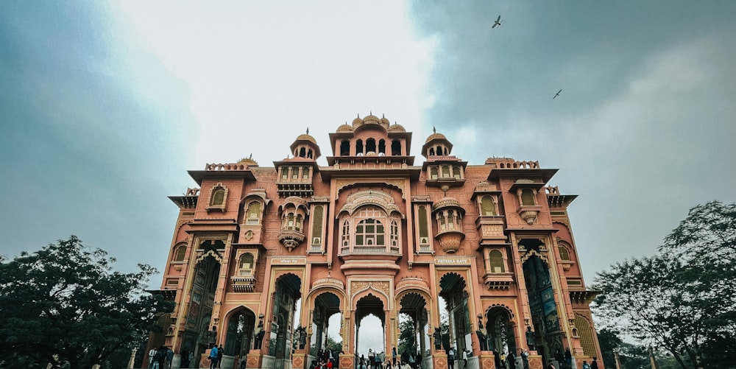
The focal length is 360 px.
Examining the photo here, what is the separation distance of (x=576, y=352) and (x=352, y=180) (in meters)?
16.8

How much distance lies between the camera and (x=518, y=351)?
65.5 ft

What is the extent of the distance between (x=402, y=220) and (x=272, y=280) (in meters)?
9.17

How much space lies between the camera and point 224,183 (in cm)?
2517

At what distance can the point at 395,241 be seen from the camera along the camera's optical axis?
2281 cm

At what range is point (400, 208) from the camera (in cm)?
2447

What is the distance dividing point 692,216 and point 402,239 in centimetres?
1894

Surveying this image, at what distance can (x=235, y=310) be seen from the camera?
21.3 m

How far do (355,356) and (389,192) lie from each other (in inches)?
421

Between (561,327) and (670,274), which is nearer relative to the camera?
(561,327)

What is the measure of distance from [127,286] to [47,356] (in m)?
4.32

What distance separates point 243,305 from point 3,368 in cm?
1217

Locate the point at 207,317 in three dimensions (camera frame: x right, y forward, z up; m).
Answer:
(-10.70, 23.80, -8.86)

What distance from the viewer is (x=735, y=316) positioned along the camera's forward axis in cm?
1906

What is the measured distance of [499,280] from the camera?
2152 cm

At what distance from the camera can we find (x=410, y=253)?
74.0ft

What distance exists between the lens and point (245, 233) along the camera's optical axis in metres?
23.1

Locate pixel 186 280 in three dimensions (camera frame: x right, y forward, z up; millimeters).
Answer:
(-11125, 21938, -5867)

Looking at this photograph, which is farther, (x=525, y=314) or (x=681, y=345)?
(x=681, y=345)

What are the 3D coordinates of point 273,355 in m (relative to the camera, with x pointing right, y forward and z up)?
(-5.75, 21.73, -10.37)

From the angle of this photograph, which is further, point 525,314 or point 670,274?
point 670,274
